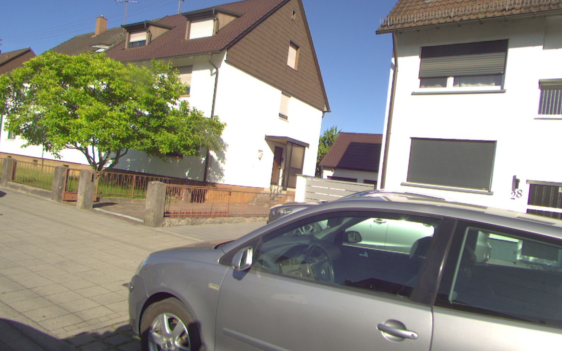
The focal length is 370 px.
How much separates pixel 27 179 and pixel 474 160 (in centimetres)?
1582

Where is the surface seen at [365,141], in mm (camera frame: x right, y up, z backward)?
(6408, 2510, -27657)

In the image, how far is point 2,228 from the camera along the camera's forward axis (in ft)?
22.8

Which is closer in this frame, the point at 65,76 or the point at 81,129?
the point at 81,129

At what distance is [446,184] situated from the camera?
10498 mm

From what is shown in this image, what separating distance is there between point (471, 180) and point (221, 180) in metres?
10.1

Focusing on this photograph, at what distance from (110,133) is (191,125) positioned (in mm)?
2492

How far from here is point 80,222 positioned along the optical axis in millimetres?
8396

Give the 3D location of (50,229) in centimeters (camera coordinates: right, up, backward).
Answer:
(-451, -102, -737)

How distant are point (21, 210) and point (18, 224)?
192cm

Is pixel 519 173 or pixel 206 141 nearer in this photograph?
pixel 519 173

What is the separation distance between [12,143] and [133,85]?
19.6 meters

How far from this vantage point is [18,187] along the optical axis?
12.3 m

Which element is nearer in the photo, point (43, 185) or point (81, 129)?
point (81, 129)

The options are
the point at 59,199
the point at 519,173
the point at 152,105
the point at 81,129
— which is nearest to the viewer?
the point at 519,173

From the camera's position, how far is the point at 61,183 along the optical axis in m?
10.8

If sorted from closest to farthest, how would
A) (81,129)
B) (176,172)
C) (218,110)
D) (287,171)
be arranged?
(81,129), (218,110), (176,172), (287,171)

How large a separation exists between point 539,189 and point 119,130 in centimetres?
1238

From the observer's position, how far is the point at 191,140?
12.4 metres

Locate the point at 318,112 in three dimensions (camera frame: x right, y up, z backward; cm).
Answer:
(231, 377, -2275)

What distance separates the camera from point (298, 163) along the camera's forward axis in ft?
63.0

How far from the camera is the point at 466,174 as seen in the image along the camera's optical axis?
10.2 metres

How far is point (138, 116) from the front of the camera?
607 inches
